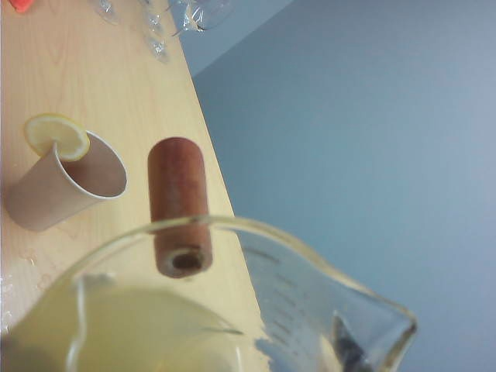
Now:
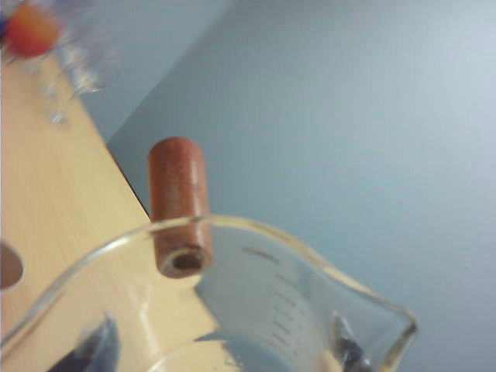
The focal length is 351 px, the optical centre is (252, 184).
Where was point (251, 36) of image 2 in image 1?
[353, 9]
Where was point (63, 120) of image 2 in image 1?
[163, 52]
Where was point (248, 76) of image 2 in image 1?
[339, 51]
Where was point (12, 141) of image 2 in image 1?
[118, 62]
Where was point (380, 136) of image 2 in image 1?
[464, 147]
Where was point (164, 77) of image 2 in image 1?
[252, 34]
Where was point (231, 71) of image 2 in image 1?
[322, 42]
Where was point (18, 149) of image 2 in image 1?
[122, 71]
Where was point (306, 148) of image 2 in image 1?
[379, 140]
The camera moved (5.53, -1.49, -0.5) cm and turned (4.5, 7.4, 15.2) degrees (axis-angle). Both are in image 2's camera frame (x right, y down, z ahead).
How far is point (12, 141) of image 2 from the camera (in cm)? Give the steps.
Same point in image 1: (118, 62)
Lens distortion: small
With the camera's turn undone = (118, 62) rotated by (-4.5, -7.4, -15.2) degrees = (41, 132)
Parallax in x = 41 - 12 = 29 px
Pixels from centre = 41 - 252 = -211 px
Depth = (focal length * move right - pixels from centre * move ahead) / parallax = (351 * 5.53 - (-211) * (-0.5)) / 29 = (1941.03 - 105.5) / 29 = 1835.53 / 29 = 63.3 cm
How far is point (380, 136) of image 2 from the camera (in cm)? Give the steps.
Same point in image 1: (464, 147)
Lens distortion: small
With the camera's turn undone = (464, 147) rotated by (-4.5, -7.4, -15.2) degrees = (393, 131)
Parallax in x = 393 - 380 = 13 px
Pixels from centre = 393 - 252 = 141 px
Depth = (focal length * move right - pixels from centre * move ahead) / parallax = (351 * 5.53 - 141 * (-0.5)) / 13 = (1941.03 - (-70.5)) / 13 = 2011.53 / 13 = 154.7 cm
